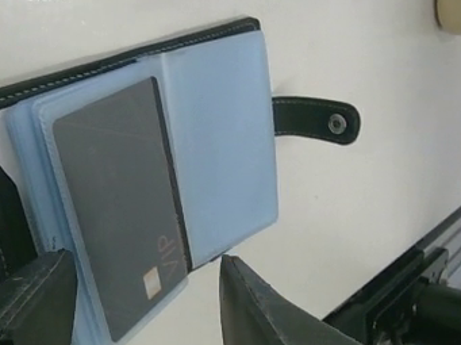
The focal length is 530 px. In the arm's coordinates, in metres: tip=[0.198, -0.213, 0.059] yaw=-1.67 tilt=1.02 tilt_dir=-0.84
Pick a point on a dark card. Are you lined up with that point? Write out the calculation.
Dark card: pixel (112, 142)
Spot straight below the gripper: (69, 237)
Offset right in the picture ≈ 0.020 m
Offset up in the picture ≈ 0.029 m
Picture right, in the arm's axes = (cos(yaw), sin(yaw)) = (cos(-1.67), sin(-1.67)) = (-0.099, -0.995)
Picture up, in the arm's axes = (-sin(yaw), cos(yaw)) = (0.995, -0.099)
Move = offset right * picture right + offset up * picture up = 0.020 * (-0.099, -0.995) + 0.029 * (0.995, -0.099) = (0.027, -0.023) m
Target = tip + move = (0.198, -0.213) + (0.027, -0.023) = (0.225, -0.236) m
Length of the move = sqrt(0.027^2 + (-0.023)^2) = 0.035 m
Lined up (within 0.02 m)? 0.035 >= 0.02, so no
